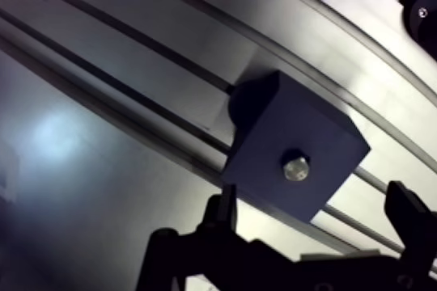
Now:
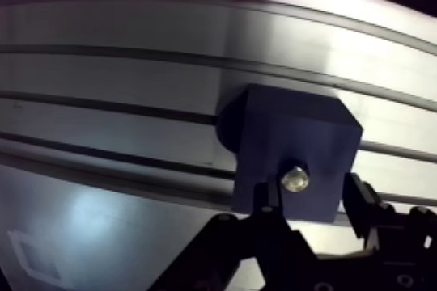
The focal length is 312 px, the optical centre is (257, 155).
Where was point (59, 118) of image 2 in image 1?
[79, 26]
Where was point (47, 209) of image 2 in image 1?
[24, 111]
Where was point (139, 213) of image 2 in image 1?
[115, 148]
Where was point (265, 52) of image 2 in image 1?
[304, 48]
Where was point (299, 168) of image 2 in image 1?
[303, 159]
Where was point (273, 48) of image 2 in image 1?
[312, 47]
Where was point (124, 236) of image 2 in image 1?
[90, 166]
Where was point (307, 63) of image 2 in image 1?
[336, 74]
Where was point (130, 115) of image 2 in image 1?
[152, 51]
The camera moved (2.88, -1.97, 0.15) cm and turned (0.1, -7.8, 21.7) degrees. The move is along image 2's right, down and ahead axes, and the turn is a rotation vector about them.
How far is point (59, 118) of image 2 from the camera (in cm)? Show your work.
Same point in image 1: (79, 26)
Lens distortion: too large to triangulate
Depth by eye ≈ 25.8 cm
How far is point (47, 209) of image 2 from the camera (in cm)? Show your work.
Same point in image 1: (24, 111)
Lens distortion: too large to triangulate
Depth by eye ≈ 29.4 cm
